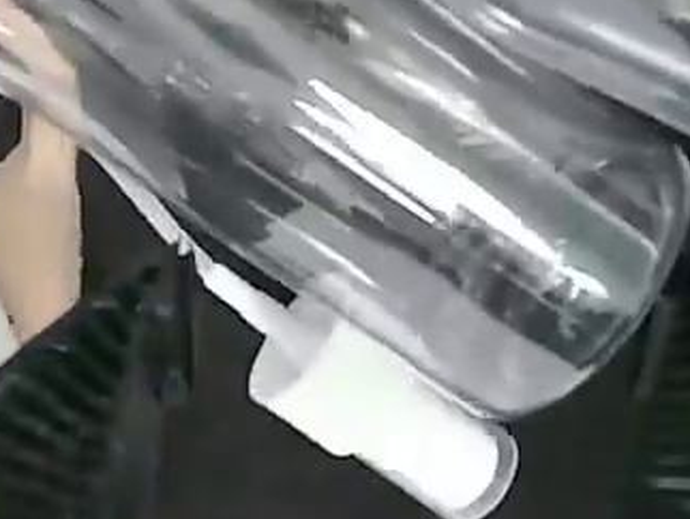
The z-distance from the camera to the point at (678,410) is 10.1 centimetres.
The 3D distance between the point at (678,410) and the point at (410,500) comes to 9.4 centimetres.
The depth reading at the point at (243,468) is 18.9 centimetres.
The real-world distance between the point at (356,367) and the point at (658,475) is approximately 6.7 centimetres.
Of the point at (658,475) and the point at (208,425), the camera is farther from the point at (208,425).
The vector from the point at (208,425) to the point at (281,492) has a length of 2.0 centimetres.
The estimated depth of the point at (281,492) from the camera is 19.1 centimetres.
